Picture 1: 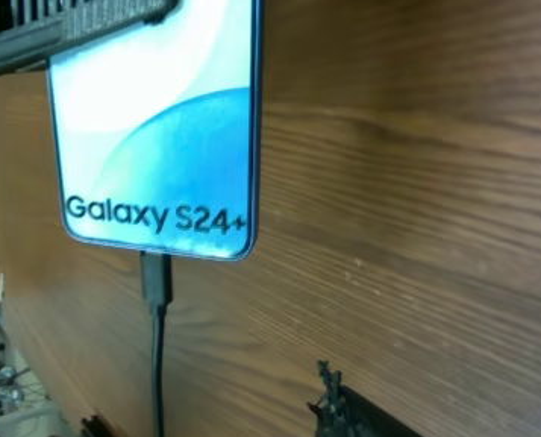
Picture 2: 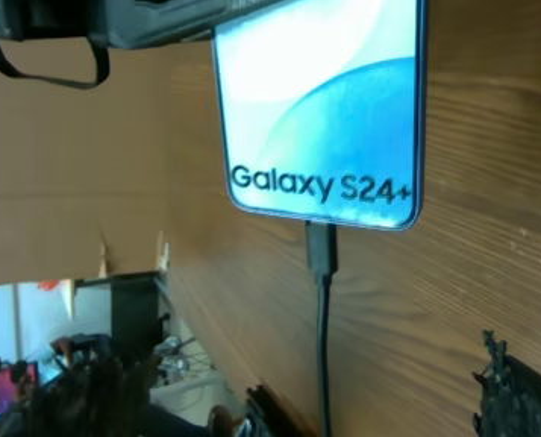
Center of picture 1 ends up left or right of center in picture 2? Right.
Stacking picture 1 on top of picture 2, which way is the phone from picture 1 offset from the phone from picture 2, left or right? Left.
